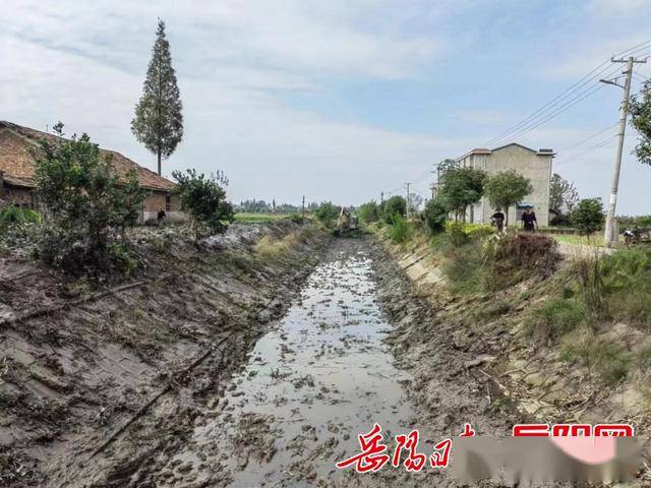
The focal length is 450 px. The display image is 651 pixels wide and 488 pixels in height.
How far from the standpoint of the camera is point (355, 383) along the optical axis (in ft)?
30.4

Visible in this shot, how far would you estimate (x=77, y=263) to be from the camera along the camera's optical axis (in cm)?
1054

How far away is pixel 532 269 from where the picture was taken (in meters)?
12.4

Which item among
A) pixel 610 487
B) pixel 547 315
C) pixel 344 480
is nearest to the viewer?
pixel 610 487

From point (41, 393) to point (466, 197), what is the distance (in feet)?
83.9

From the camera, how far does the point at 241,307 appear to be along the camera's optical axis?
48.5 ft

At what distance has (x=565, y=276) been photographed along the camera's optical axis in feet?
34.2

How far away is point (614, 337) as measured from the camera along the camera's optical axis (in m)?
7.30

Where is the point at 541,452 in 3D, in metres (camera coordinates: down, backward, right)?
(2.25, -4.88, 2.33)

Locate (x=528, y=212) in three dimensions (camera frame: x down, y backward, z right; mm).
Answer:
(-1372, -20016, 8974)

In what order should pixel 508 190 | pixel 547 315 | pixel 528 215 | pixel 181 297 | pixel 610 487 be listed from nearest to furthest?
1. pixel 610 487
2. pixel 547 315
3. pixel 181 297
4. pixel 528 215
5. pixel 508 190

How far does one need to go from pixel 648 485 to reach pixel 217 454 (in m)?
5.10

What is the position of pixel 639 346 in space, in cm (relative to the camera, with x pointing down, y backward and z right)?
(151, -671, 465)

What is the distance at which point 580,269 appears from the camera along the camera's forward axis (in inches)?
363

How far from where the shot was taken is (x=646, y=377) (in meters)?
5.95

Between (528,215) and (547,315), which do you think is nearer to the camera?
(547,315)

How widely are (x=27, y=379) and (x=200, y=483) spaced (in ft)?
10.1

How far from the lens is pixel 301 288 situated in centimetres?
2106

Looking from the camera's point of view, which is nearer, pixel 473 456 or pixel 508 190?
pixel 473 456

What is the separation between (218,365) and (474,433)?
5.57 metres

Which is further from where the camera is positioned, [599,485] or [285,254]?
[285,254]

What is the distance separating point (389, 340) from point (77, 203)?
343 inches

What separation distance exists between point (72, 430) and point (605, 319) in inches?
341
